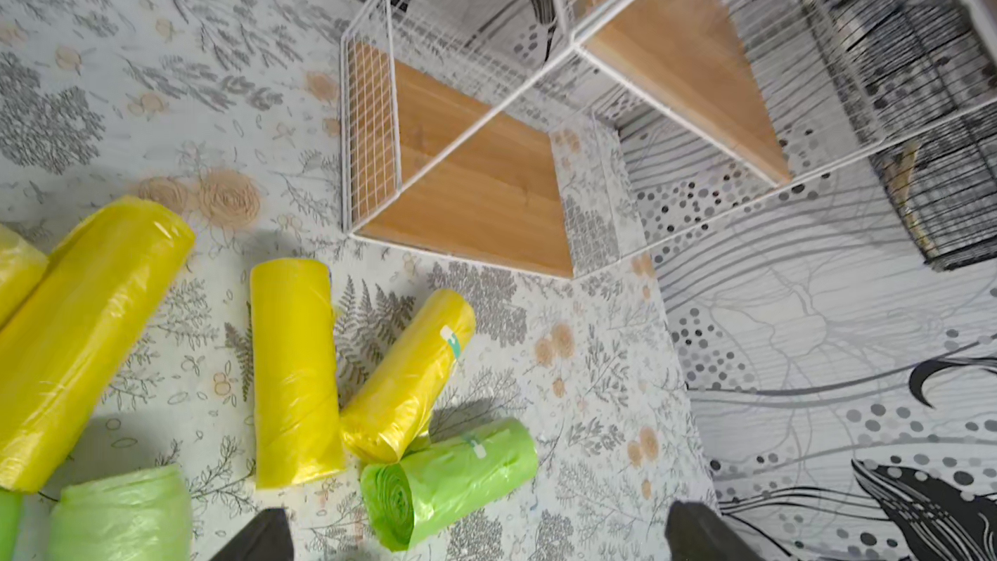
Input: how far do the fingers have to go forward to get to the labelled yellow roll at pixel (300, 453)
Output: 0.136 metres.
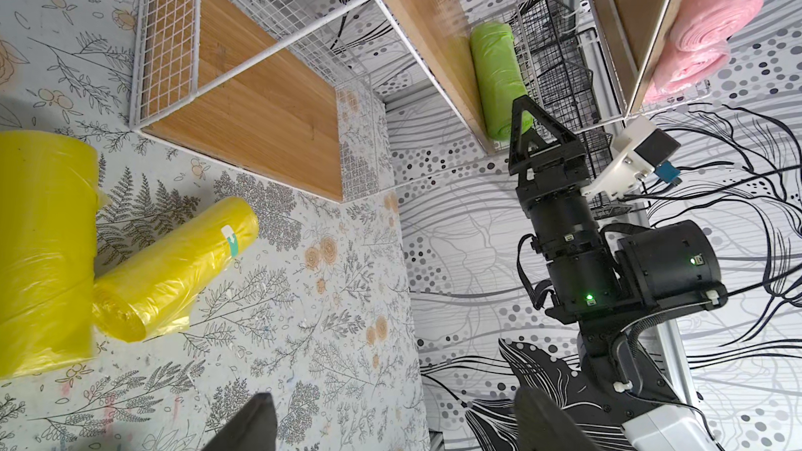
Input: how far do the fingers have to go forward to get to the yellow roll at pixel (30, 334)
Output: 0.072 metres.
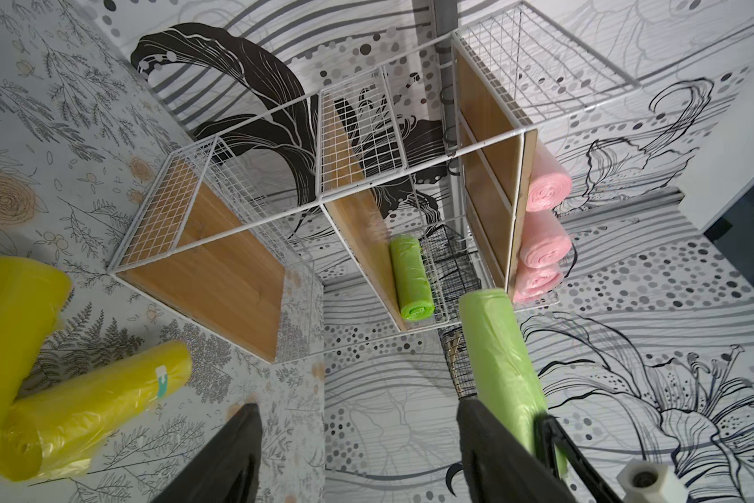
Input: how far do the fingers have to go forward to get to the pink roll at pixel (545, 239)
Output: 0.215 metres.
